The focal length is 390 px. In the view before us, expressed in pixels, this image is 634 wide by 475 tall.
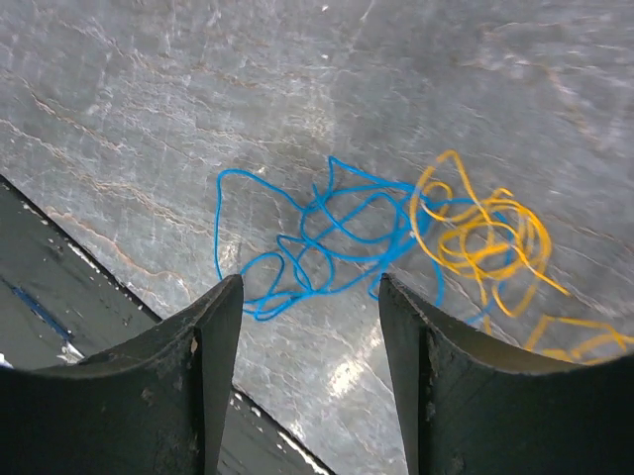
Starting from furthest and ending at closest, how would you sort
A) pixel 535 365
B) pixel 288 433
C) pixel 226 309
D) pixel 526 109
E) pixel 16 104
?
1. pixel 16 104
2. pixel 288 433
3. pixel 526 109
4. pixel 226 309
5. pixel 535 365

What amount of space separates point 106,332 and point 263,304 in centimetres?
12.3

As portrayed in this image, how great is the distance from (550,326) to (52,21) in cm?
35.9

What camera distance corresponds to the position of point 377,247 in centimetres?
22.1

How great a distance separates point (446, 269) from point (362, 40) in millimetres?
134

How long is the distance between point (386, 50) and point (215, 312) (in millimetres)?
170

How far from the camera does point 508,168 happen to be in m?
0.199

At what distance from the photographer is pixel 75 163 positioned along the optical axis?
10.39 inches

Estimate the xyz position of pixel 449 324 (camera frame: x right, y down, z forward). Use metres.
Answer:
(0.033, 0.021, 0.096)

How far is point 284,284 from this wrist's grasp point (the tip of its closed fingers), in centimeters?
9.0

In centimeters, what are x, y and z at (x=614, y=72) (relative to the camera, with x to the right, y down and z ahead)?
(14.3, -7.9, 18.3)

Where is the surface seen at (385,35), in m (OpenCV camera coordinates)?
(0.038, -0.109, 0.206)

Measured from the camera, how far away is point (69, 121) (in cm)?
26.1

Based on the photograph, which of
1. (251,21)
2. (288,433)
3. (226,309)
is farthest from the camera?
(288,433)

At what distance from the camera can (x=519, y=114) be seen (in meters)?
0.195

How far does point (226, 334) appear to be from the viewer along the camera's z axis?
4.70 inches

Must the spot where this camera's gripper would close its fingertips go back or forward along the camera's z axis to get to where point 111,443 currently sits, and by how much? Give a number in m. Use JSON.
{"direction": "back", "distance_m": 0.092}

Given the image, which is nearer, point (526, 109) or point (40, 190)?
point (526, 109)

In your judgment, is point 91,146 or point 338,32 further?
point 91,146

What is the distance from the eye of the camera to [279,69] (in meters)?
0.222

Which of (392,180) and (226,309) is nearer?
(226,309)

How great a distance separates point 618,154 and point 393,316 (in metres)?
0.154

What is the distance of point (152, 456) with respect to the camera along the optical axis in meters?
0.069

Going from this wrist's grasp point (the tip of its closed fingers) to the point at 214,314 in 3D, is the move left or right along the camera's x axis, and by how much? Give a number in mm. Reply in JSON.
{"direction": "left", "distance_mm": 25}

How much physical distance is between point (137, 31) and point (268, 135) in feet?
0.362

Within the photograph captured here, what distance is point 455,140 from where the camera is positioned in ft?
0.669

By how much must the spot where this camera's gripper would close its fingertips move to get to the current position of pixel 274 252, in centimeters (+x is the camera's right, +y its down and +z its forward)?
(-2.2, -0.9, 8.7)
